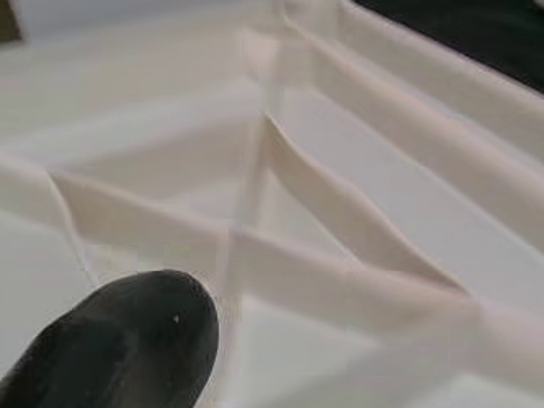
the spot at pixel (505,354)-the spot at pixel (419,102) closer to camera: the spot at pixel (505,354)
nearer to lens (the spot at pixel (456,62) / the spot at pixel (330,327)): the spot at pixel (330,327)
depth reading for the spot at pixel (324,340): 228 mm
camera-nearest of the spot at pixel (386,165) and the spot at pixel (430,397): the spot at pixel (430,397)
